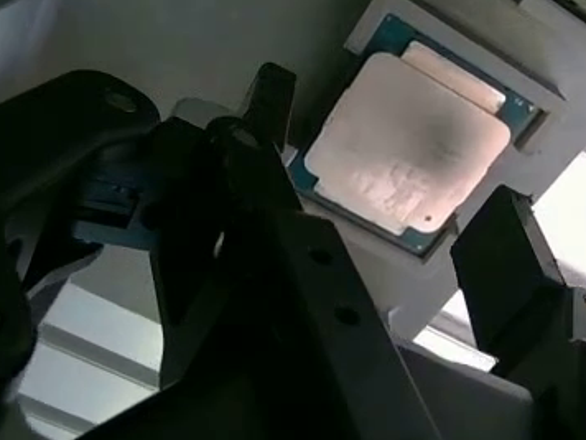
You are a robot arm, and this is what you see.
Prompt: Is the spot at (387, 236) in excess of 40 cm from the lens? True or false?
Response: False

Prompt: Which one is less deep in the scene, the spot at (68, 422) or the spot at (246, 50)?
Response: Of the spot at (246, 50) and the spot at (68, 422), the one nearer the lens is the spot at (246, 50).

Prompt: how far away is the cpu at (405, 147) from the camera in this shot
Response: Relative to the camera, the cpu at (405, 147) sits at a depth of 16.5 cm.

